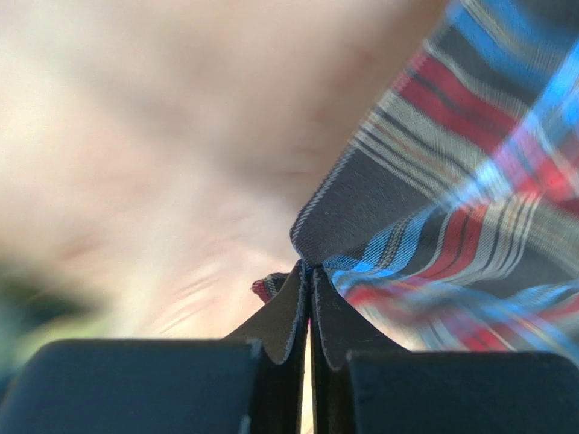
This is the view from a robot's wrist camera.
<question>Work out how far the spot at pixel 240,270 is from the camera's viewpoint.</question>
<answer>0.238 metres.</answer>
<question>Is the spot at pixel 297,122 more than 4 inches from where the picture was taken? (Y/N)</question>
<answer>Y.</answer>
